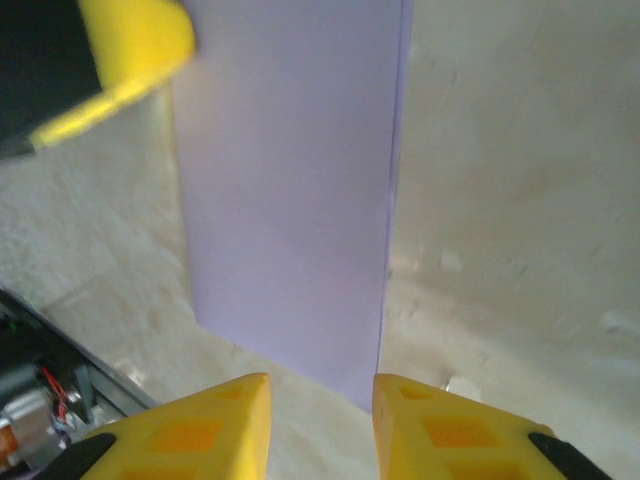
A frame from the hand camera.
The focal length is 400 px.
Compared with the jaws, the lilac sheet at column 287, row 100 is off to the left.
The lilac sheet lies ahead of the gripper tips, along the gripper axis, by 0.060 m.
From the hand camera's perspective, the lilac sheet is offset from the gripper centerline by 0.060 m up.
